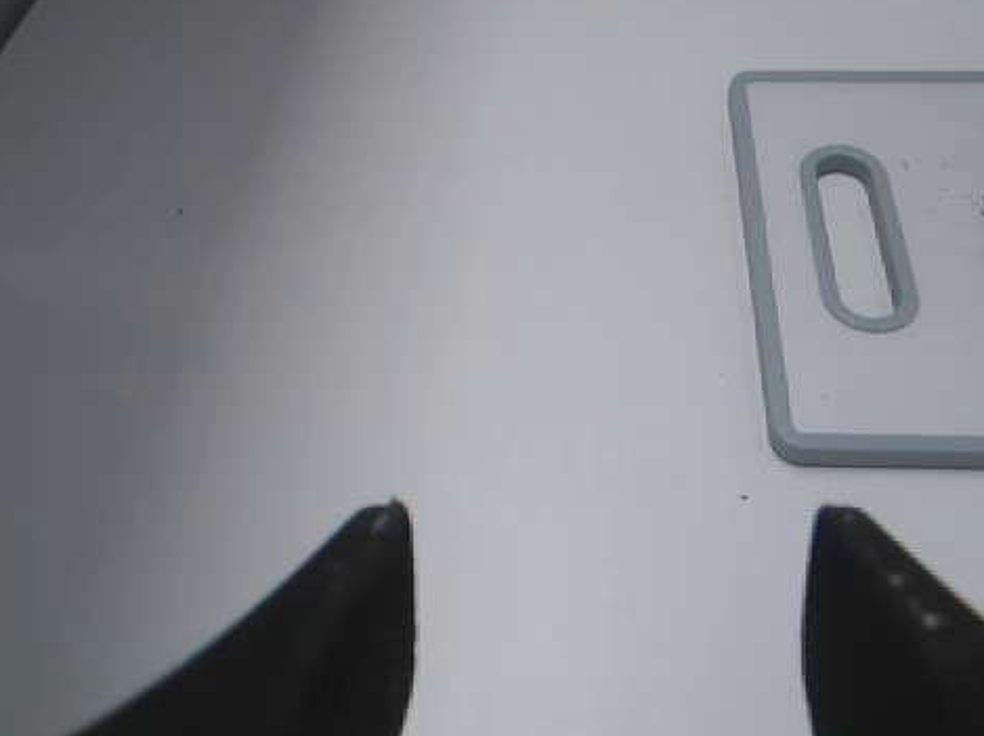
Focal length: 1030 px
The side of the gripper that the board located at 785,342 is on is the right.
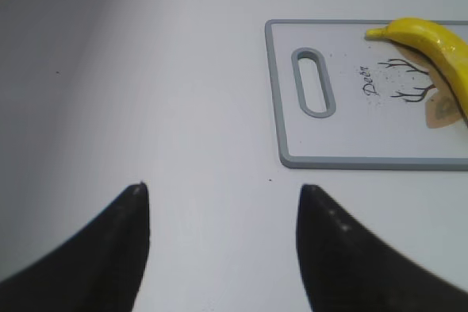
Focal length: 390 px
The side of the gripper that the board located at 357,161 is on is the right.
